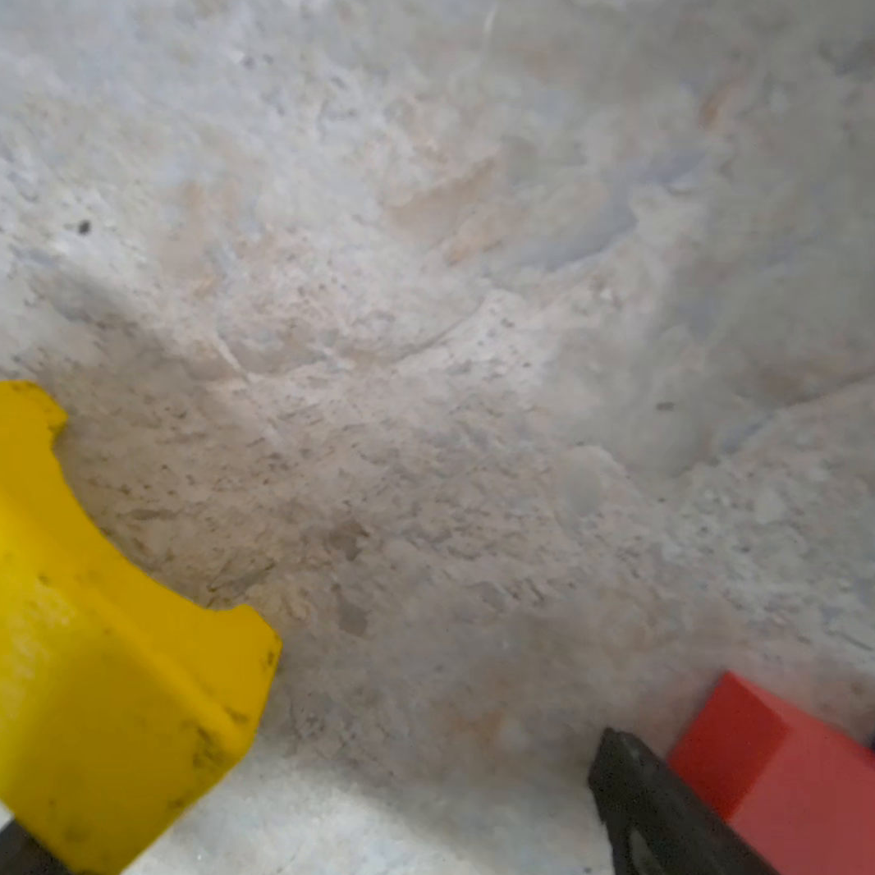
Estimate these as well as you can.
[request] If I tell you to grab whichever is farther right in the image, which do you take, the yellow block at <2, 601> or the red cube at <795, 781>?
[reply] the red cube
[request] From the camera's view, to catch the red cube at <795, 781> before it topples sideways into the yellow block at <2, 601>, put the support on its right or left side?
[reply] left
